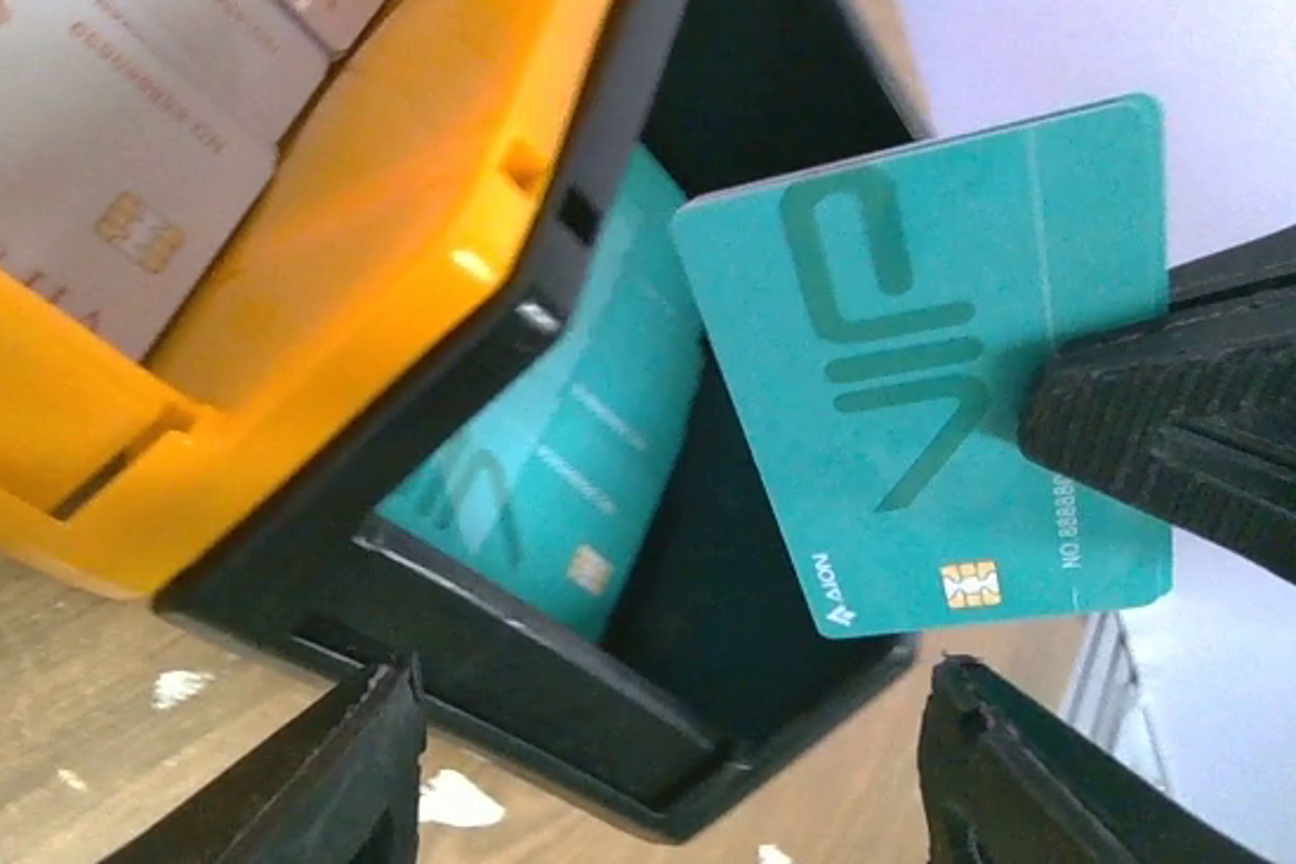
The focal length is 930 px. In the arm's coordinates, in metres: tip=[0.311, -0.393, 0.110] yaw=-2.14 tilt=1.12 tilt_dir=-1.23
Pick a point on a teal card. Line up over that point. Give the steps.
Teal card: at (889, 295)
Where the gripper would land: (213, 723)
Gap right in the image: about 0.021 m
Gap up in the image: about 0.050 m
Image right, in the arm's axes = (cos(yaw), sin(yaw)) = (cos(-2.14), sin(-2.14)) = (-0.539, -0.842)
Image up, in the arm's axes = (-sin(yaw), cos(yaw)) = (0.842, -0.539)
Move = gap right * image right + gap up * image up = 0.021 * (-0.539, -0.842) + 0.050 * (0.842, -0.539) = (0.031, -0.045) m
Goal = tip + move = (0.311, -0.393) + (0.031, -0.045) = (0.342, -0.438) m
Distance to move = sqrt(0.031^2 + (-0.045)^2) = 0.055 m
Lined up before the move (within 0.02 m)? 0.055 >= 0.02, so no
